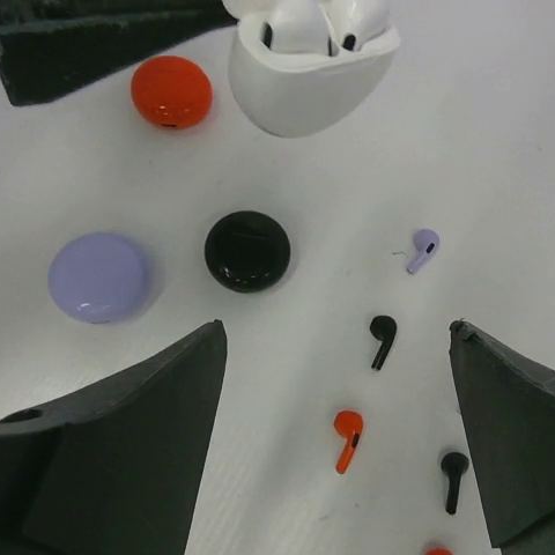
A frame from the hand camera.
Operator: In the camera image, is it false that the black disc seen at column 248, row 251 isn't on the lavender earbud seen at column 423, row 249's left?
Robot: yes
Operator: Which of the black disc seen at column 248, row 251 or the red earbud seen at column 352, row 438 survives longer if the picture is cropped upward from its bottom?
Robot: the black disc
Operator: In a Cartesian frame with y pointing up over the image, would subtracting the y of the red earbud seen at column 352, row 438 from the y of the lavender earbud seen at column 423, row 249 give a negative or positive number?
Robot: positive
Operator: With pixel rows counted downward from the top edge, which has the smaller row number, the lavender earbud seen at column 423, row 249 or the black earbud seen at column 382, row 339?
Robot: the lavender earbud
Operator: Trading the positions of the lavender earbud seen at column 423, row 249 and the lavender disc seen at column 98, row 278, which of them, the lavender earbud seen at column 423, row 249 or the lavender disc seen at column 98, row 278, moves to the right?
Robot: the lavender disc
Operator: To keep a tool well away from the red earbud seen at column 352, row 438, on which side of the black disc seen at column 248, row 251 should it wait, left or right in the image?
Robot: left
